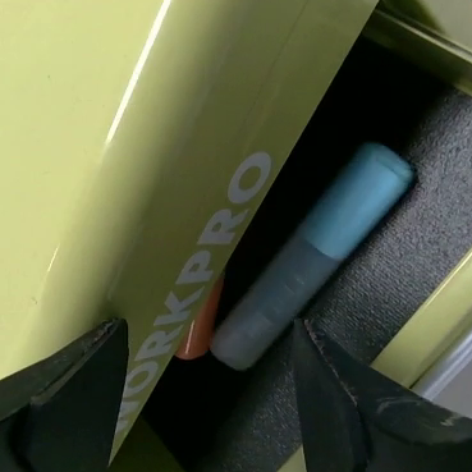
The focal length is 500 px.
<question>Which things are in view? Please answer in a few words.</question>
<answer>Blue-capped marker, orange object, yellow-green drawer, black gripper fingers</answer>
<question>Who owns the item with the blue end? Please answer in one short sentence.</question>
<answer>The photo does not show who owns it, so I cannot tell.</answer>
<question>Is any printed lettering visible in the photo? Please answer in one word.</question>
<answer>Yes</answer>
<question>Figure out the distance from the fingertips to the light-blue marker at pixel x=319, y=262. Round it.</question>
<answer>3 inches.</answer>
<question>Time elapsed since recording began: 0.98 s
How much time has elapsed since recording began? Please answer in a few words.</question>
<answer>0.98 s</answer>
